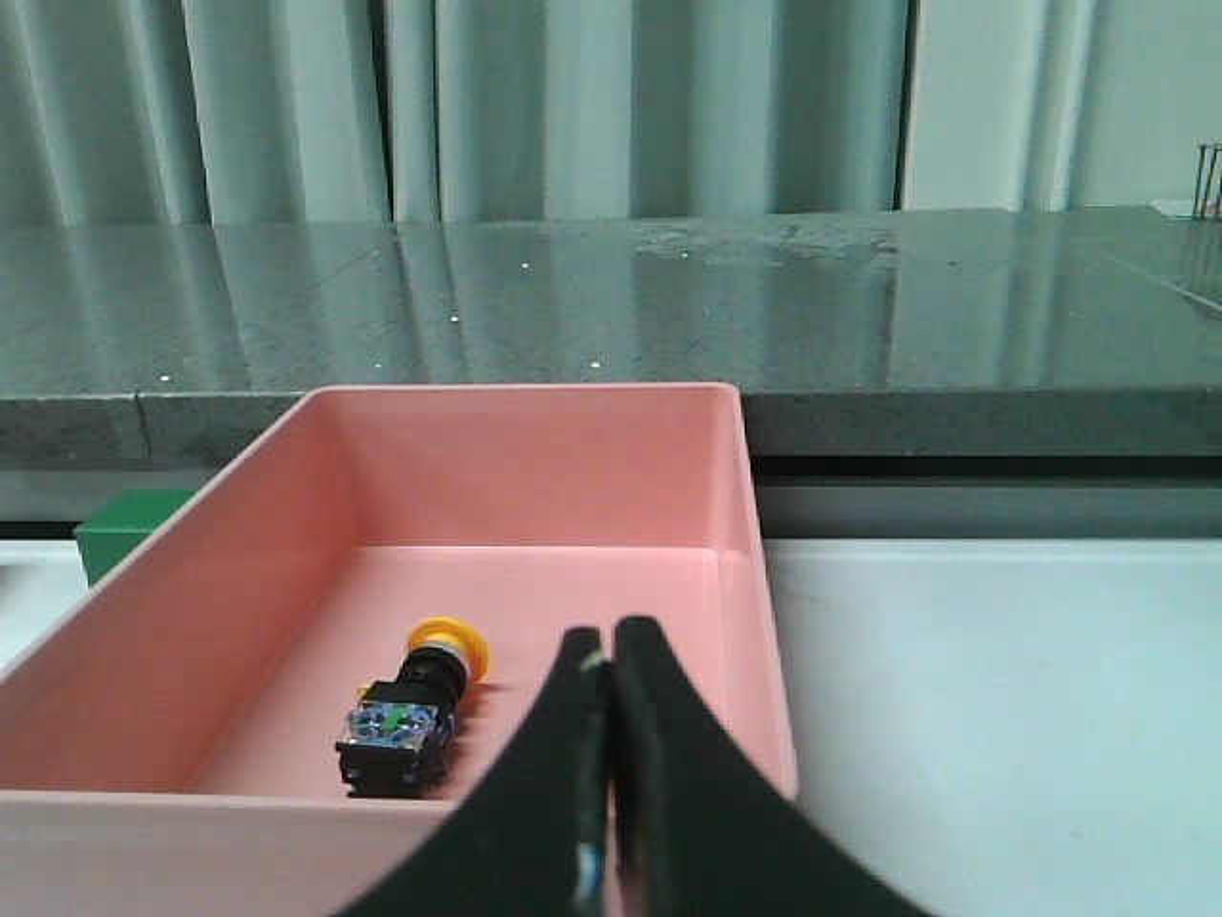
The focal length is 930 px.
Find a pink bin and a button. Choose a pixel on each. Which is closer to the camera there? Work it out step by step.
Pink bin: at (573, 409), depth ≈ 50.7 cm
Button: at (419, 700), depth ≈ 37.4 cm
Depths: 37.4 < 50.7
Closer to the camera: button
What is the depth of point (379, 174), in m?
1.098
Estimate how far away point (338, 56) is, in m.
1.039
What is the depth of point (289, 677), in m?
0.435
